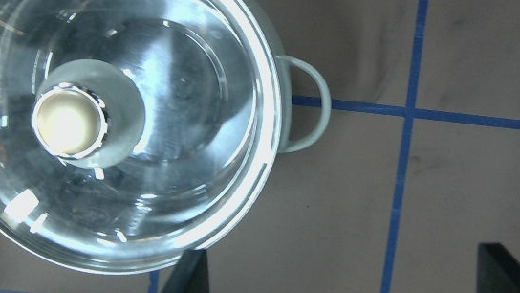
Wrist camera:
Do you know how far the fingertips are from the lid seen at (177, 59)? -> About 280 mm.
